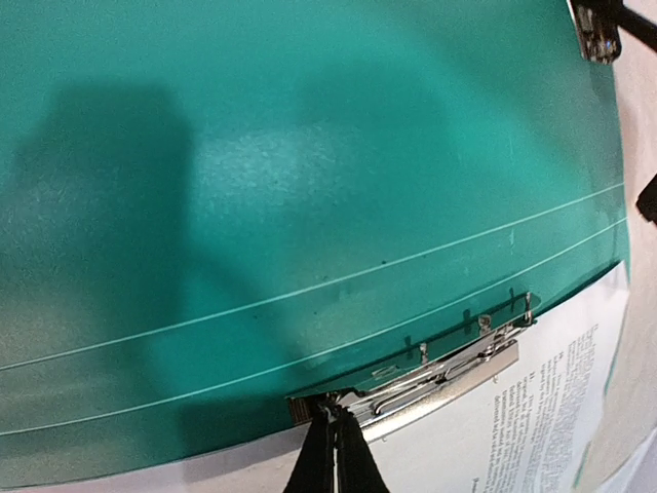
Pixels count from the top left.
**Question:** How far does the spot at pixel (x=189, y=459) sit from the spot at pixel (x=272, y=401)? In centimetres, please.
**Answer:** 3.3 cm

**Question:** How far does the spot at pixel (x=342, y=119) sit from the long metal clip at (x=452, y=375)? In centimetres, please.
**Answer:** 8.5 cm

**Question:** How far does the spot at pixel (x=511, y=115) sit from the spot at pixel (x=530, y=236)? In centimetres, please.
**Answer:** 4.5 cm

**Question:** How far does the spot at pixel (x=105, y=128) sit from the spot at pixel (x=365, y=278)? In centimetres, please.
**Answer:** 7.7 cm

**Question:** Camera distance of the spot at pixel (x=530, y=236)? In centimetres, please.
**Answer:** 11.6 cm

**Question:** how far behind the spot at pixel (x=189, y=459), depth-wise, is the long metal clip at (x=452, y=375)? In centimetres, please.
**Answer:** 2.1 cm

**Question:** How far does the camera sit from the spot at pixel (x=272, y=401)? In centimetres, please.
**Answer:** 9.0 cm

